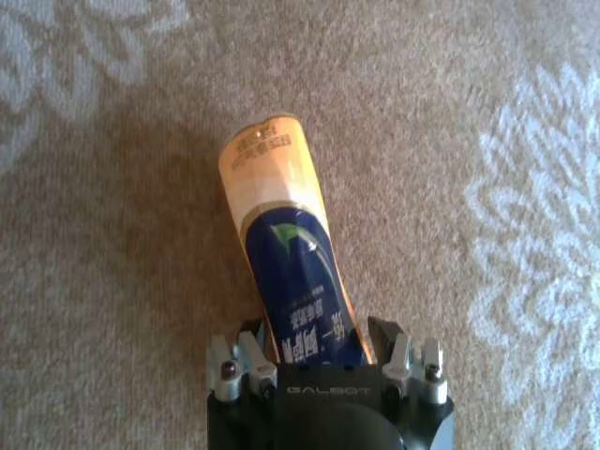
the spot at [464, 385] depth ... 23.0 centimeters.
depth to the spot at [365, 170] ... 24.6 centimeters.
camera depth of the spot at [313, 87] ... 25.0 centimeters.
the spot at [364, 179] distance from viewpoint ... 24.5 centimeters.
the spot at [176, 33] camera depth ... 22.8 centimeters.
est. distance the spot at [176, 33] to the spot at [464, 385] ... 29.6 centimeters.
